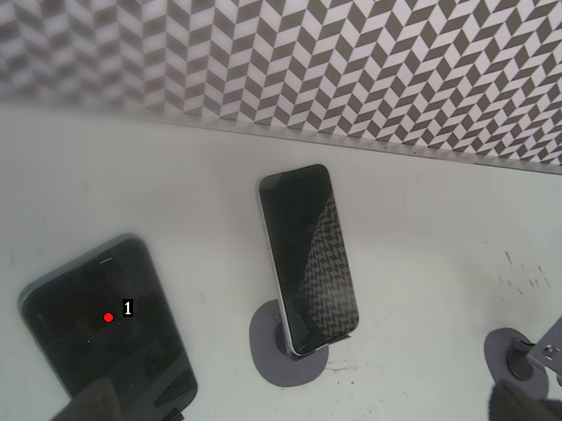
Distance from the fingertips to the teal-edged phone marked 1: 185 mm.
